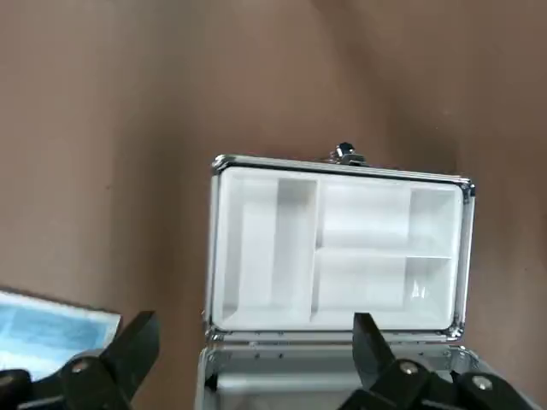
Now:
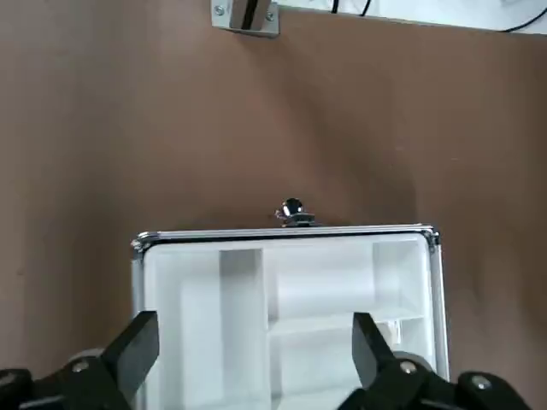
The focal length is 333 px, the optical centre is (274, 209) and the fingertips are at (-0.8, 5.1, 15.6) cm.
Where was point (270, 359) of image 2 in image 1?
[313, 277]
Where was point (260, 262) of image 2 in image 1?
[314, 193]
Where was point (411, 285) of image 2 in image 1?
[442, 230]
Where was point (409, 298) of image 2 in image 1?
[439, 241]
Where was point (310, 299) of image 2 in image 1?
[352, 231]
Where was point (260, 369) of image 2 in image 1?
[303, 284]
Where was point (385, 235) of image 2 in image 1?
[425, 182]
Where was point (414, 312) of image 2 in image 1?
[441, 253]
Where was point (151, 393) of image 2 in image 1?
[217, 290]
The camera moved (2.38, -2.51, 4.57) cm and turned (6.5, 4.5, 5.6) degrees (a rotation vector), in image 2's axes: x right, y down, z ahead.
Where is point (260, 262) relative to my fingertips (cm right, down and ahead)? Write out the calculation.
In image 1: (314, 193)
Lens distortion: small
Without the rotation = (314, 193) rotated by (-6.5, -4.5, -5.6) degrees = (288, 228)
Shift in y = 228 − 262 = -34 px
Pixels from centre = 228 − 209 = 19 px
Depth = (focal length × move down − pixels from centre × move ahead) ÷ shift = (333 × (-2.51) − 19 × 4.57) ÷ (-34) = (-835.83 − 86.83) ÷ (-34) = -922.66 ÷ (-34) = 27.1 cm
Right of the camera = (x − centre x) × depth ÷ focal length = (260 − 274) × 27.1 ÷ 333 = -1.1 cm
Down from the camera = (y − centre y) × depth ÷ focal length = (262 − 209) × 27.1 ÷ 333 = 4.3 cm
From the fingertips = (right, down, depth) − fingertips = (-1.1, 4.3, 27.1) − (-0.8, 5.1, 15.6) = (-0.3, -0.8, 11.5) cm
Between the fingers? no
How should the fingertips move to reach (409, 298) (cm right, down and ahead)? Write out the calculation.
In image 1: (439, 241)
Lens distortion: small
Without the rotation = (439, 241) rotated by (-6.5, -4.5, -5.6) degrees = (414, 263)
Shift in y = 263 − 298 = -35 px
Pixels from centre = 263 − 209 = 54 px
Depth = (focal length × move down − pixels from centre × move ahead) ÷ shift = (333 × (-2.51) − 54 × 4.57) ÷ (-35) = (-835.83 − 246.78) ÷ (-35) = -1082.61 ÷ (-35) = 30.9 cm
Right of the camera = (x − centre x) × depth ÷ focal length = (409 − 274) × 30.9 ÷ 333 = 12.5 cm
Down from the camera = (y − centre y) × depth ÷ focal length = (298 − 209) × 30.9 ÷ 333 = 8.3 cm
From the fingertips = (right, down, depth) − fingertips = (12.5, 8.3, 30.9) − (-0.8, 5.1, 15.6) = (13.3, 3.2, 15.3) cm
Between the fingers? no
